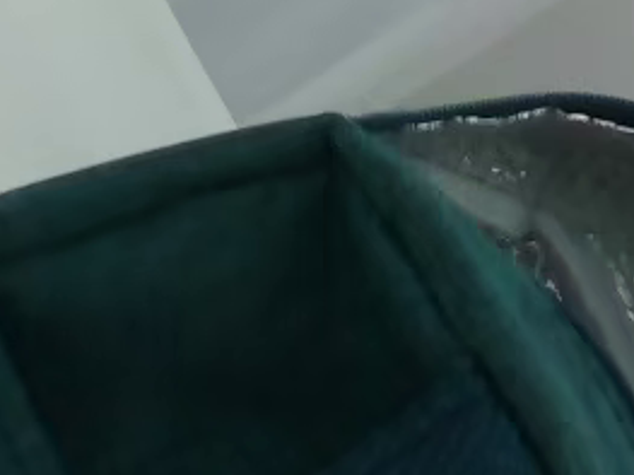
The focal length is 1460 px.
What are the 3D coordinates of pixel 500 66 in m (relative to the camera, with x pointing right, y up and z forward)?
(0.189, 0.178, 1.549)

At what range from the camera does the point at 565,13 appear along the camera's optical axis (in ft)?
5.017

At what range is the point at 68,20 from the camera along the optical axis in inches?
27.76

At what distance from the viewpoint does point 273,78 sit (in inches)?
49.43

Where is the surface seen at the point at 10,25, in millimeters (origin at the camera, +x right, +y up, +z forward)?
(-133, 92, 629)

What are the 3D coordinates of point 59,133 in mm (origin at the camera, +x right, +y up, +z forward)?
(-109, 44, 615)

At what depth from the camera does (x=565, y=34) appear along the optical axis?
5.019 ft

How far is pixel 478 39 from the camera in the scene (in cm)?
151.0

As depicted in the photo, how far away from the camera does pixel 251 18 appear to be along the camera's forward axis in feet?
3.516

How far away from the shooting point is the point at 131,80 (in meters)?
0.747

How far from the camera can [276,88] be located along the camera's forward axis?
1284 millimetres

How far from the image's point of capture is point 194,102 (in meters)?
0.830
